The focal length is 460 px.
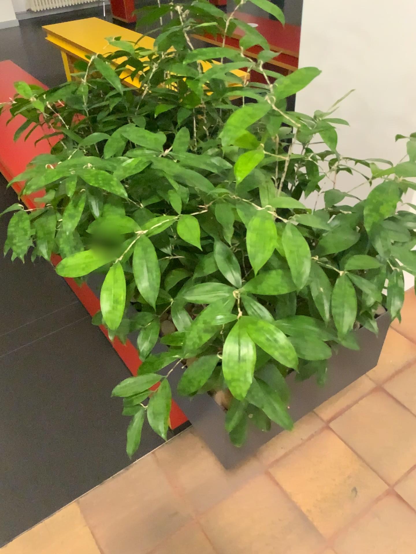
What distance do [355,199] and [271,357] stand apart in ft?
2.92

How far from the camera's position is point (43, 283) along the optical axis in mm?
2037

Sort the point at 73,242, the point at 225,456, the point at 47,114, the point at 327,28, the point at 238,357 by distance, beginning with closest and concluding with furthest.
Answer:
the point at 238,357 < the point at 73,242 < the point at 225,456 < the point at 47,114 < the point at 327,28

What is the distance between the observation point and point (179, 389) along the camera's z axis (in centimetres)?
81

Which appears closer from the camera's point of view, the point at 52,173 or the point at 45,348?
the point at 52,173

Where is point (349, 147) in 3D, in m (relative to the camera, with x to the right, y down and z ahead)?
(0.50, -0.43, 1.60)

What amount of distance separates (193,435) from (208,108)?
981 millimetres

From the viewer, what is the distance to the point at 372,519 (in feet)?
4.03

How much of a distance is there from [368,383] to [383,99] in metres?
0.94

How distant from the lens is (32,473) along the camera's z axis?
4.50ft

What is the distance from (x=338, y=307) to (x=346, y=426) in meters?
0.88

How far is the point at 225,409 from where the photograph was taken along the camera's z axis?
871 millimetres

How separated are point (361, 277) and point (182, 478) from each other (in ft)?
2.92

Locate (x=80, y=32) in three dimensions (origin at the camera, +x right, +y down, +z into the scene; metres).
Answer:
(-1.04, -1.95, 3.74)

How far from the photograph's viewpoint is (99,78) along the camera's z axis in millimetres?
1141

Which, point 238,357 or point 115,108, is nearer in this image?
point 238,357

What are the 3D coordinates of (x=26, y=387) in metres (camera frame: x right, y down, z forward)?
(-0.64, 0.41, 1.61)

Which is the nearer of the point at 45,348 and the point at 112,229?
the point at 112,229

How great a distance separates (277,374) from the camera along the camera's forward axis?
826 mm

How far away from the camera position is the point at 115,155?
0.88 meters

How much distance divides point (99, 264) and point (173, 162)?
0.71ft

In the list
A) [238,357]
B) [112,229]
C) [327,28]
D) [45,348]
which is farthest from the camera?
[45,348]

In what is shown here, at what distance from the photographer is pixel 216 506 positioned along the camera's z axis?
1273 mm
